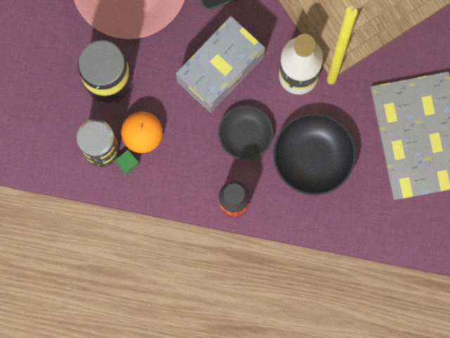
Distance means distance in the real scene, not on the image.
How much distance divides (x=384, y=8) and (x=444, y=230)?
431 millimetres

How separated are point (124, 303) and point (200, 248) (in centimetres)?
18.6

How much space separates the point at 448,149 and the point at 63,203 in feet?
3.525

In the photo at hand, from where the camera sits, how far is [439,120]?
2719 millimetres

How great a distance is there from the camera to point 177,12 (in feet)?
8.961

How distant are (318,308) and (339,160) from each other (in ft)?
2.827

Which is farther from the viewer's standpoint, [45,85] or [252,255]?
[252,255]

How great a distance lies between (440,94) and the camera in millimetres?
2724

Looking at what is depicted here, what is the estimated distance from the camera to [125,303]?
11.585ft

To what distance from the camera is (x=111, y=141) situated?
8.513 ft

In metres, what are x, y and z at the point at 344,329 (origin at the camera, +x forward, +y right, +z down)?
(3.523, 0.234, 0.313)

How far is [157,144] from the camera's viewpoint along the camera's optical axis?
269.6 centimetres

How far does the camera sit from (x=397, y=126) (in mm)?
2718

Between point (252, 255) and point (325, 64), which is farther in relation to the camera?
point (252, 255)

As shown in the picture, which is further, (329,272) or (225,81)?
(329,272)

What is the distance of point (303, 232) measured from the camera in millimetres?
2709

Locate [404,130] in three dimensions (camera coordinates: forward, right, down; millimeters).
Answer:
(2717, 271, -58)
